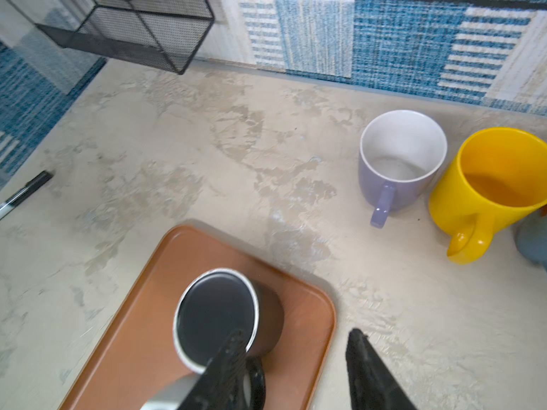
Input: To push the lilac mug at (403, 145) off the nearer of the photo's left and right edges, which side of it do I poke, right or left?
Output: Left
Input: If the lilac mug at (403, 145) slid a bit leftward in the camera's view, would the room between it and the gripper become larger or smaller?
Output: Smaller
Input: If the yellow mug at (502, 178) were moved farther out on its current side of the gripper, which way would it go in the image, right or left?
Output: Right
